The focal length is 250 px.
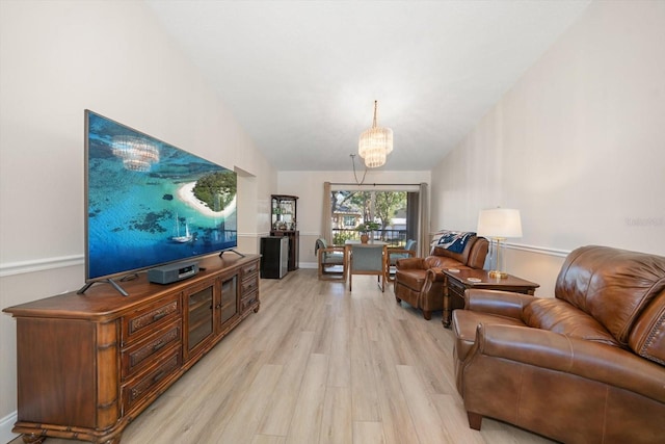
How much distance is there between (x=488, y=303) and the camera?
1926 mm

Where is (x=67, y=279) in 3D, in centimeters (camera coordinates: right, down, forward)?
(-170, 37, 161)

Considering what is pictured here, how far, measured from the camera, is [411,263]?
12.2 ft

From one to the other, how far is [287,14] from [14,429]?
334 centimetres

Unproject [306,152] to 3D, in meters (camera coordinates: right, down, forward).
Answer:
(-0.54, -1.42, 5.14)

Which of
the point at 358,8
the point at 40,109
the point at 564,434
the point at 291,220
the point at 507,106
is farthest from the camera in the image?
the point at 291,220

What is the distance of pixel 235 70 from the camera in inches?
118

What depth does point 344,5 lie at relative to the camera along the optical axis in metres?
2.26

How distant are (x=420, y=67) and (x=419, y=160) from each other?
2669 millimetres

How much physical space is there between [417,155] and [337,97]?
2.40m

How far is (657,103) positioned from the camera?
5.24 feet

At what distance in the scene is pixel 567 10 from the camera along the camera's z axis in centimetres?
219

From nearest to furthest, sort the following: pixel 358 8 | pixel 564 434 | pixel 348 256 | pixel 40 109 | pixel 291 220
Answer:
1. pixel 564 434
2. pixel 40 109
3. pixel 358 8
4. pixel 348 256
5. pixel 291 220

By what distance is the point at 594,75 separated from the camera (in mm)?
2020

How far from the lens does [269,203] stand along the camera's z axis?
561 centimetres

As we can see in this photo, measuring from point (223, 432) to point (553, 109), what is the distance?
3692 millimetres

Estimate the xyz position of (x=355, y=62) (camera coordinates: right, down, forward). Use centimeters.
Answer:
(27, -183, 289)

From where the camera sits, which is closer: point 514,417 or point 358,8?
point 514,417

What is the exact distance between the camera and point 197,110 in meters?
2.96

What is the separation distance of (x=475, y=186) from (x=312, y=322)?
10.4ft

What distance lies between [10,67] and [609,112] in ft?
12.6

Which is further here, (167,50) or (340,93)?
(340,93)

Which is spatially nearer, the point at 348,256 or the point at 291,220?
the point at 348,256
